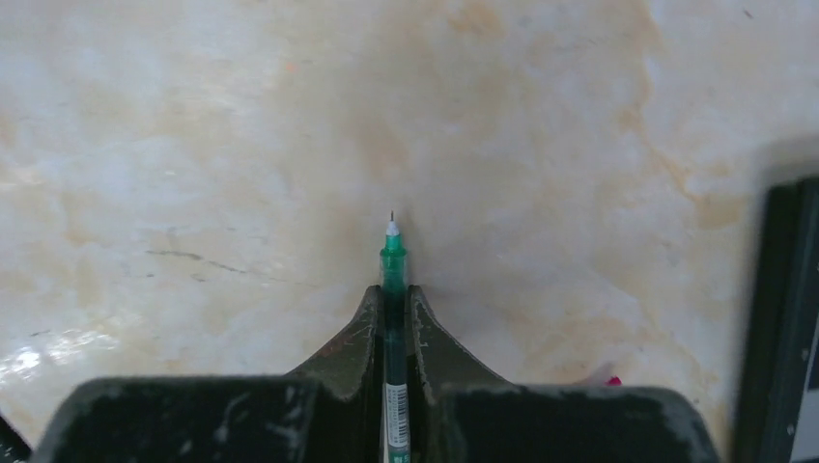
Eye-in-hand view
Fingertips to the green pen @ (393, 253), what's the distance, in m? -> 0.016 metres, roughly.
